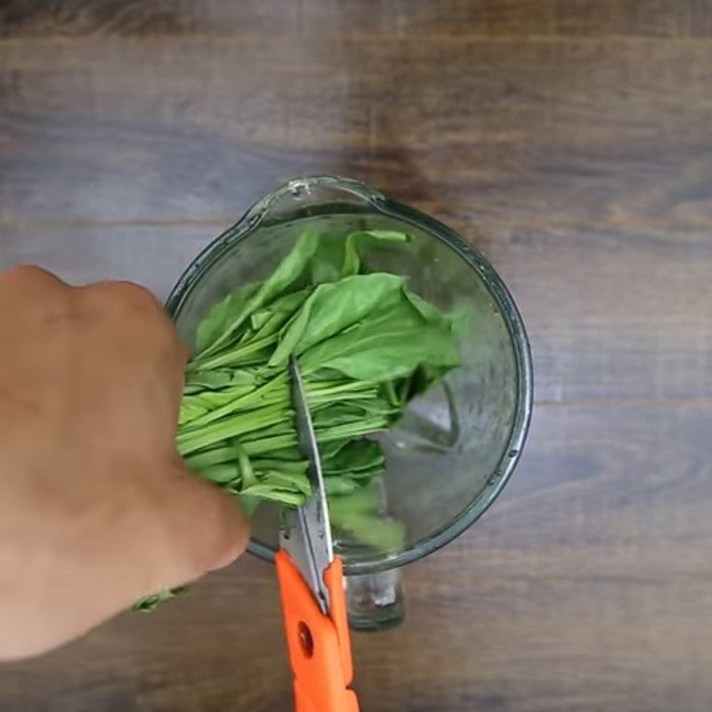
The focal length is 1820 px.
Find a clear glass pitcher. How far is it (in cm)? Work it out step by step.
Location: (437, 422)
Edges: (312, 180), (462, 529)
Size in pixels = sqrt((462 - 312)^2 + (529 - 180)^2) = 380 px
Actual size ≈ 15.8 cm
Depth = focal length * actual size / size in pixels = 1820 * 15.8 / 380 = 75.7 cm
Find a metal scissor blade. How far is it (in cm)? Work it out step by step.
Location: (313, 511)
Edges: (292, 356), (324, 612)
Size in pixels = sqrt((324 - 292)^2 + (612 - 356)^2) = 258 px
Actual size ≈ 9.8 cm
Depth = focal length * actual size / size in pixels = 1820 * 9.8 / 258 = 69.1 cm
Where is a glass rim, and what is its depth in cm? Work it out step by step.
Location: (491, 287)
Edges: (286, 183), (494, 498)
Size in pixels = sqrt((494 - 286)^2 + (498 - 183)^2) = 377 px
Actual size ≈ 15.3 cm
Depth = focal length * actual size / size in pixels = 1820 * 15.3 / 377 = 73.9 cm
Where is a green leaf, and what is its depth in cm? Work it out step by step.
Location: (387, 343)
Edges: (300, 360), (453, 333)
Size in pixels = sqrt((453 - 300)^2 + (360 - 333)^2) = 155 px
Actual size ≈ 6.1 cm
Depth = focal length * actual size / size in pixels = 1820 * 6.1 / 155 = 71.6 cm
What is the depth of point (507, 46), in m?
0.847
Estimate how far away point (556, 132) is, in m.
0.846
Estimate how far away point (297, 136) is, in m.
0.849
